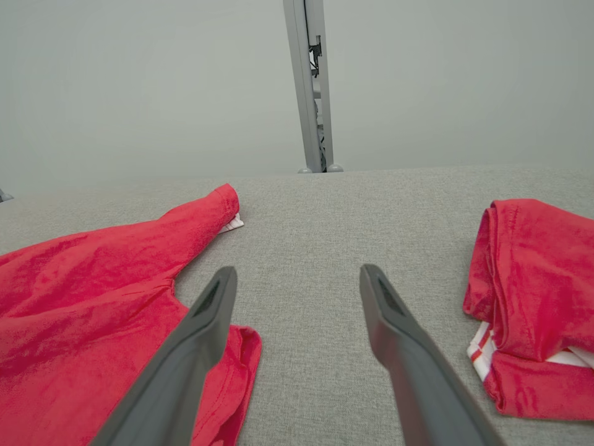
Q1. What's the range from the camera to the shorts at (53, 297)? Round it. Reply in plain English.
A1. That's 0.26 m.

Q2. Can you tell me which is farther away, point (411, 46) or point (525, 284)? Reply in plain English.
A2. Point (411, 46) is farther.

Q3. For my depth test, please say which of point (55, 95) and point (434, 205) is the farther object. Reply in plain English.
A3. That would be point (55, 95).

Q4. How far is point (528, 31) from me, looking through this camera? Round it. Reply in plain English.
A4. 0.53 m or so.

